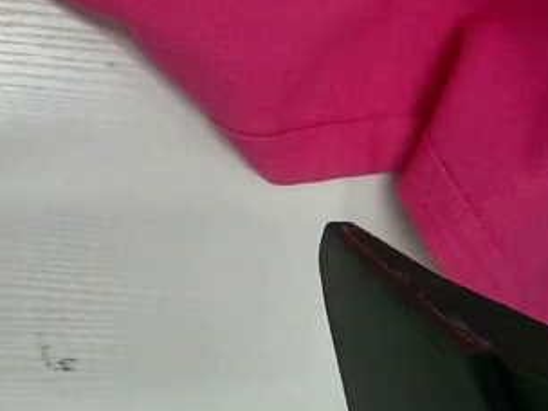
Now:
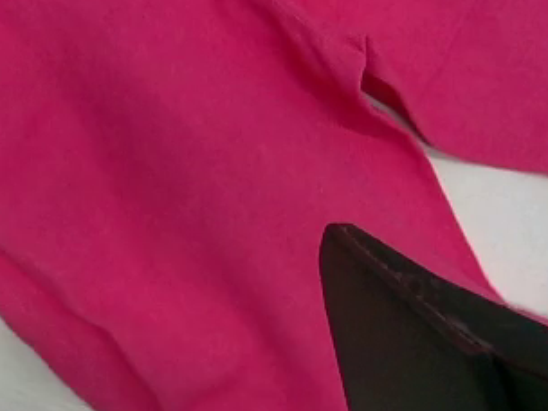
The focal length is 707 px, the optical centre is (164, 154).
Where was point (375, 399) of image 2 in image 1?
on the gripper
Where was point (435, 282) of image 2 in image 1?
on the gripper
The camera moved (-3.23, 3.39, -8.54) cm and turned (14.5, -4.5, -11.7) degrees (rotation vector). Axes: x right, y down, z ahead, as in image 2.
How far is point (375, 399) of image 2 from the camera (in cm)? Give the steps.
Same point in image 1: it moves with the camera, so can't triangulate
Depth by eye: about 11.4 cm
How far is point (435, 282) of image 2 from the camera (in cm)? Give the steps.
Same point in image 1: it moves with the camera, so can't triangulate
Depth by eye: about 10.6 cm
